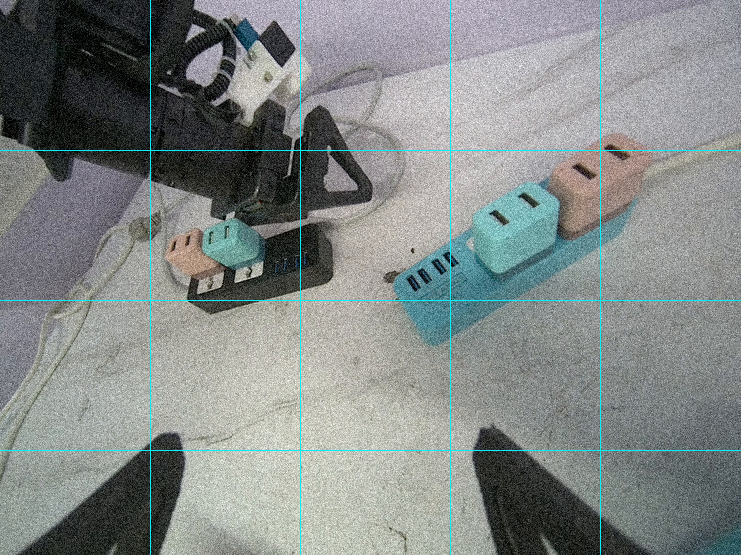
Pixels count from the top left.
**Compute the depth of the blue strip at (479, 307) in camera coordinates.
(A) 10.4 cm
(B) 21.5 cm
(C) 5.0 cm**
(B)

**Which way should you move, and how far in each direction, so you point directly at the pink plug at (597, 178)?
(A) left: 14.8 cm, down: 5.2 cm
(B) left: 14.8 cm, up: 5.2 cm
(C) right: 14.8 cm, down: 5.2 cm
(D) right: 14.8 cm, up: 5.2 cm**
(D)

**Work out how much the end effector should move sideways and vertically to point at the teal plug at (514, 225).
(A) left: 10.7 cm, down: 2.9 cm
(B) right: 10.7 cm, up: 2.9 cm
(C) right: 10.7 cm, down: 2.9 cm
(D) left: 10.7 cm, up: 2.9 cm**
(B)

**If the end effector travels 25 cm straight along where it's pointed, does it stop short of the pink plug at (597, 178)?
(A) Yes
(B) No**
(B)

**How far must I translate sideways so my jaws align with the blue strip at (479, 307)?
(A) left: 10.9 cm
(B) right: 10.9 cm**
(B)

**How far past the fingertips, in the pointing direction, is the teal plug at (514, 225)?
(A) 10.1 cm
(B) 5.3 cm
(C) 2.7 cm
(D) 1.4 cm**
(A)

